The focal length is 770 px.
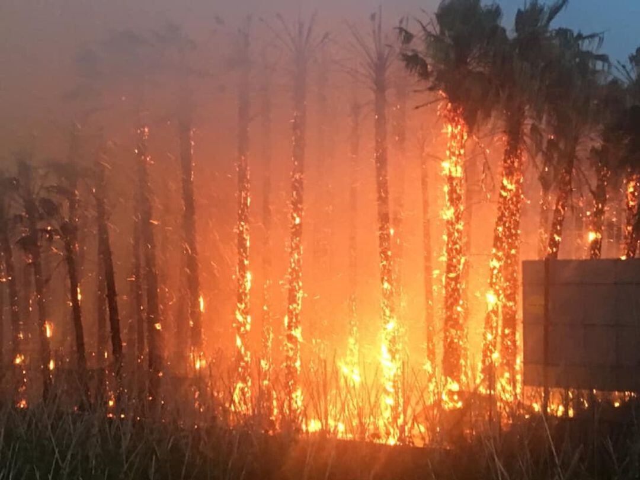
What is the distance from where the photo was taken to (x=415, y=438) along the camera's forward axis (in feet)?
33.3

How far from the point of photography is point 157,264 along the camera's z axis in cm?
3450

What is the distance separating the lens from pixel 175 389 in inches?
444

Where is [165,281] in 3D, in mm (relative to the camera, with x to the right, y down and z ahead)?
(-7088, 1891, 35188)

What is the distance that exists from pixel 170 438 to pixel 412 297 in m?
33.0

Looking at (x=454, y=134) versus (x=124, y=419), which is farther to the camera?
(x=454, y=134)

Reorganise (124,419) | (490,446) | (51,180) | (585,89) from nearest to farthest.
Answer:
(490,446), (124,419), (585,89), (51,180)

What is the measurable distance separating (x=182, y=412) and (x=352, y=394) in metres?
2.26

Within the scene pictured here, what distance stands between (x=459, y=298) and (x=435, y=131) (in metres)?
9.98

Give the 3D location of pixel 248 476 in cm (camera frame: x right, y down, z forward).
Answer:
(-87, 287, 933)

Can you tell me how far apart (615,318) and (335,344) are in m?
29.0

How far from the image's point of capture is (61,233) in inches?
1090

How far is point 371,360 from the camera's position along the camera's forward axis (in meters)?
39.2

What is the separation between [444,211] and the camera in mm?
21969

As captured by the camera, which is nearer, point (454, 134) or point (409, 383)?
point (409, 383)

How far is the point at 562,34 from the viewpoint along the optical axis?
19.6m

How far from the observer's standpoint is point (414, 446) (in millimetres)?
9656

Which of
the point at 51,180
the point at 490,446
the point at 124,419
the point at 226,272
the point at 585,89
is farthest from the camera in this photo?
the point at 226,272

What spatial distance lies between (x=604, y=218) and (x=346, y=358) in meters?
11.8

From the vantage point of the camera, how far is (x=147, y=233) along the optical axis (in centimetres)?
3344

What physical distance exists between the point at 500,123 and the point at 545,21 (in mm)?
2805

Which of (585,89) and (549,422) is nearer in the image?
(549,422)

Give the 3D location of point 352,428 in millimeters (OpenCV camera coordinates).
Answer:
(420, 2409, 9781)
